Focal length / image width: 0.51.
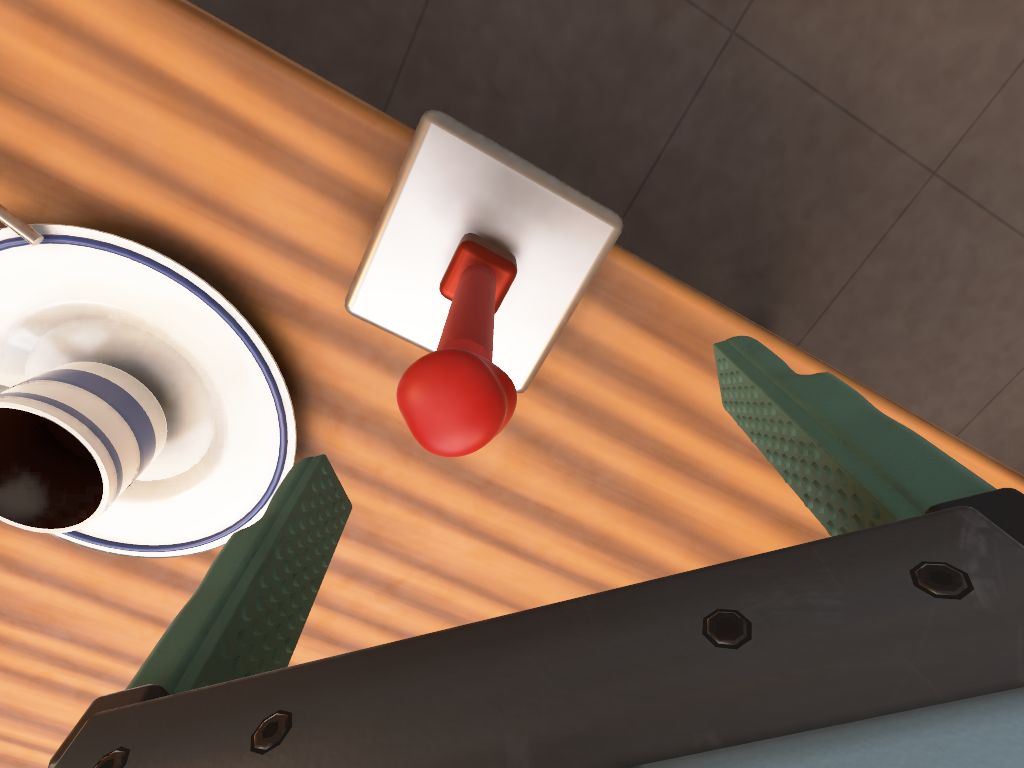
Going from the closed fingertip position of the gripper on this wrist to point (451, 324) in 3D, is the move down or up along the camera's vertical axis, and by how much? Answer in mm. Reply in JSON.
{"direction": "up", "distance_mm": 35}

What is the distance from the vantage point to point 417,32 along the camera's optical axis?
0.951 m

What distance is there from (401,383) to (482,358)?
0.97 inches

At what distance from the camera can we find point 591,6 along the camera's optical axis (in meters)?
0.939

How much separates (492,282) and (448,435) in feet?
0.461

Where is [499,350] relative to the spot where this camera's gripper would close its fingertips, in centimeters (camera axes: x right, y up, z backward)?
(-1.1, 3.4, -18.8)

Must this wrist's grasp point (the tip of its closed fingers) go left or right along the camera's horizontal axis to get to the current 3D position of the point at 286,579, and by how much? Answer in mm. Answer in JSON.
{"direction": "left", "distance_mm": 53}

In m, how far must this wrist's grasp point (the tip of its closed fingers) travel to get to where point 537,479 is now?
0.303

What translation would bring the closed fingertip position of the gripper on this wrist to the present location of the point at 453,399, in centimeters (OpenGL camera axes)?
(-1.8, 0.9, 1.2)

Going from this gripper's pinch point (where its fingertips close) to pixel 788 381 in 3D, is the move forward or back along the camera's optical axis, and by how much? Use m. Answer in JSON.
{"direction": "back", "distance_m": 0.039}

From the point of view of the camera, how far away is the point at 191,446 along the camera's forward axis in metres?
0.424

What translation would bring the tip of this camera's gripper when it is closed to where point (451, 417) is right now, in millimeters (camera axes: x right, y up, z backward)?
(-19, 4, 10)

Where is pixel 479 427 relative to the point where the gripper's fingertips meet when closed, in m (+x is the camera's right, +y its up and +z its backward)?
(-0.011, 0.001, 0.009)

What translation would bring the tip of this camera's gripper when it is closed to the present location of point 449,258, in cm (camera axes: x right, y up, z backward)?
(-3.9, 8.7, -16.4)

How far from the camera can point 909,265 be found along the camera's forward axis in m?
1.136

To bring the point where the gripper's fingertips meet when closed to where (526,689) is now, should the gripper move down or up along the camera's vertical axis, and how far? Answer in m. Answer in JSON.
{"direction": "down", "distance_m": 0.018}

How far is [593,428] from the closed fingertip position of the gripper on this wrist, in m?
0.284

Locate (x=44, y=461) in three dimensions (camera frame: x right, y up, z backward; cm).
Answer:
(-32.9, -5.5, -37.8)

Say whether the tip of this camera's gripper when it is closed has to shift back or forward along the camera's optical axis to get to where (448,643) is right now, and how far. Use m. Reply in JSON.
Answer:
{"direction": "back", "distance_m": 0.089}
